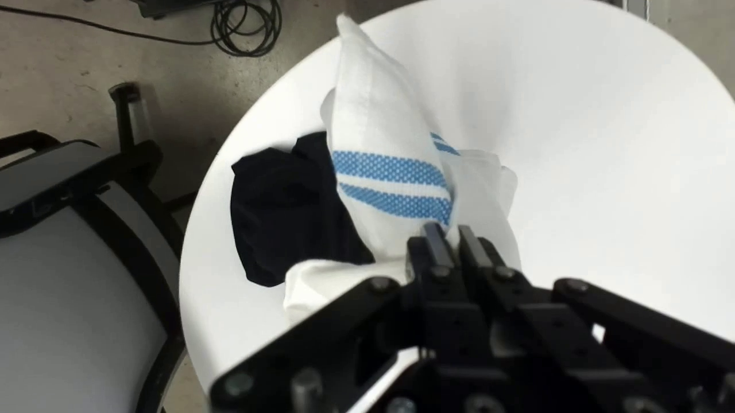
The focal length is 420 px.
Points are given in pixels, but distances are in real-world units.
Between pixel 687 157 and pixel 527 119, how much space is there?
0.214 metres

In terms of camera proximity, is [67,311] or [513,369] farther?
[67,311]

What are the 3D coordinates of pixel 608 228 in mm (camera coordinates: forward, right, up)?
(580, 332, -30)

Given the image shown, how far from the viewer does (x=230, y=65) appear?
1178mm

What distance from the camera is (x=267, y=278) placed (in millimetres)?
583

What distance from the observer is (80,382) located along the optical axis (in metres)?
0.587

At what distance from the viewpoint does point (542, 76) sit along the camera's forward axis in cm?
52.1

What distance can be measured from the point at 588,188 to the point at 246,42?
971mm

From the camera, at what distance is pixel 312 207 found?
0.516m

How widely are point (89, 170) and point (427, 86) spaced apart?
0.630m

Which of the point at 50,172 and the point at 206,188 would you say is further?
the point at 50,172

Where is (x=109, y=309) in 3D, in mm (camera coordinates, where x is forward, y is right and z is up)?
(701, -428, -171)

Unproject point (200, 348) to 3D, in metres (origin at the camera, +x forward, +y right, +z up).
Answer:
(0.636, -0.252, -0.214)

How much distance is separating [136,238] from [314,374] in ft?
2.882

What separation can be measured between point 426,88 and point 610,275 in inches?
14.85

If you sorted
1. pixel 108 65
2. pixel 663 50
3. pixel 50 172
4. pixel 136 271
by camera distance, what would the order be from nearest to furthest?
1. pixel 663 50
2. pixel 50 172
3. pixel 136 271
4. pixel 108 65

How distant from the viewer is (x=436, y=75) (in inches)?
20.78

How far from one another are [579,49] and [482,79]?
4.65 inches

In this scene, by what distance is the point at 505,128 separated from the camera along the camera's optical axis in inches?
21.42

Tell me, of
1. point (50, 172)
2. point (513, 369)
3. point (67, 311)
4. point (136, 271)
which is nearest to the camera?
point (513, 369)

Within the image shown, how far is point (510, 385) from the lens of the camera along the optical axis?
0.259ft

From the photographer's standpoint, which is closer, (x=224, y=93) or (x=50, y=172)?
(x=50, y=172)

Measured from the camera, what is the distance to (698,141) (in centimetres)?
53.5
